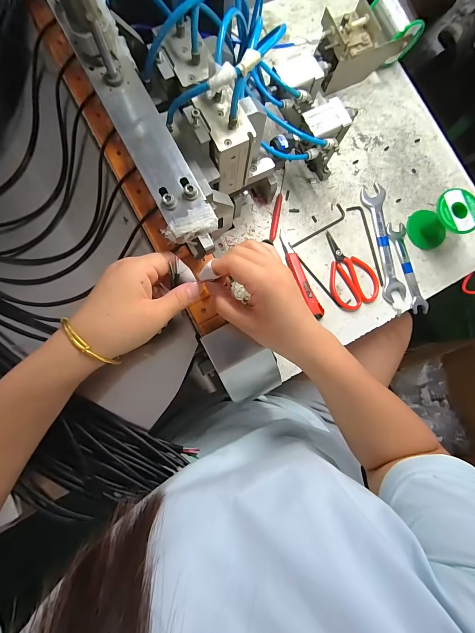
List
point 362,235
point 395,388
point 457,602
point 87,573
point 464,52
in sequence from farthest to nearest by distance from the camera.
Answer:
point 464,52 → point 395,388 → point 362,235 → point 87,573 → point 457,602

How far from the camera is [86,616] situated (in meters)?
0.159

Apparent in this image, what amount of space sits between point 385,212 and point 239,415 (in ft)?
1.337

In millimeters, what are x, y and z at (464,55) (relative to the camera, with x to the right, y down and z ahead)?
(1074, -1240, 1331)

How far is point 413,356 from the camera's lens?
1.021 meters

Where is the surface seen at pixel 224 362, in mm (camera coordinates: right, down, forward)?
(-13, 47, 301)

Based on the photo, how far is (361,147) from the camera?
0.496 metres

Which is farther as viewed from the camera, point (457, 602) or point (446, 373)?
point (446, 373)

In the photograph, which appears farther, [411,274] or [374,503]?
[411,274]

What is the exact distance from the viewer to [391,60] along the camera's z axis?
1.626ft

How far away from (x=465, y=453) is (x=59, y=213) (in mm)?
1340

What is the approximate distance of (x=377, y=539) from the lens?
0.190 meters

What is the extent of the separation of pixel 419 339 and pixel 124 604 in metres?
1.329

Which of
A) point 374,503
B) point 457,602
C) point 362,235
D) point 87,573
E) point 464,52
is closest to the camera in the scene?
point 457,602

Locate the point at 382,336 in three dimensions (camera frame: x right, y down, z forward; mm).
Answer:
(284, 38, 567)

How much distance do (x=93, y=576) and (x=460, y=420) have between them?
4.046 feet

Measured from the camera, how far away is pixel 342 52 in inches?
16.63

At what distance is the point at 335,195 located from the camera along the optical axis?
1.585ft

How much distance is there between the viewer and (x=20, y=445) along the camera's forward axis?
24.8cm

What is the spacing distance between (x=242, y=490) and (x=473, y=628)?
142 millimetres

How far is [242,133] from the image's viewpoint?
0.280m

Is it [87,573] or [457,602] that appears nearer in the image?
[457,602]

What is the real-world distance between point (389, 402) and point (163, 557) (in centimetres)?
25.2
